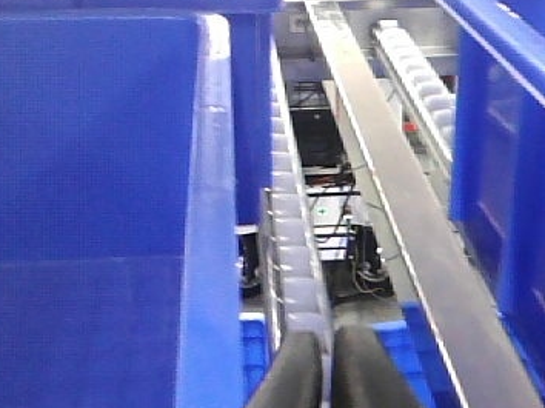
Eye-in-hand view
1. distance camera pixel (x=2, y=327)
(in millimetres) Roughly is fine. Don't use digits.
Four hundred forty-three millimetres
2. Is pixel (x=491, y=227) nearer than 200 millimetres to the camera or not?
No
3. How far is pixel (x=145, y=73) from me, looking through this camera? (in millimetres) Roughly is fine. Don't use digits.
Four hundred thirty-three millimetres
